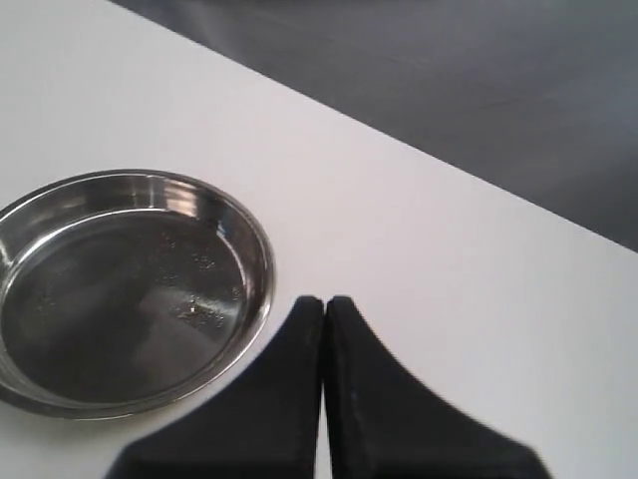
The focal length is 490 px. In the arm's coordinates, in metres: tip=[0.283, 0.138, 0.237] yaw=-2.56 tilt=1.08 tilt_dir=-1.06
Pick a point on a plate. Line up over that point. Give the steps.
Plate: pixel (120, 289)
Going straight down, the gripper lands: below the image
Error right in the image ~ -0.126 m
Error up in the image ~ 0.172 m
Image right, in the arm's axes = (cos(yaw), sin(yaw)) = (cos(-2.56), sin(-2.56)) = (-0.836, -0.549)
Image up, in the arm's axes = (-sin(yaw), cos(yaw)) = (0.549, -0.836)
Move = error right * image right + error up * image up = -0.126 * (-0.836, -0.549) + 0.172 * (0.549, -0.836) = (0.200, -0.075) m
Target = tip + move = (0.283, 0.138) + (0.200, -0.075) = (0.483, 0.063) m
Distance to move = sqrt(0.200**2 + (-0.075)**2) = 0.214 m
Lined up already (within 0.02 m)? 0.214 >= 0.02, so no
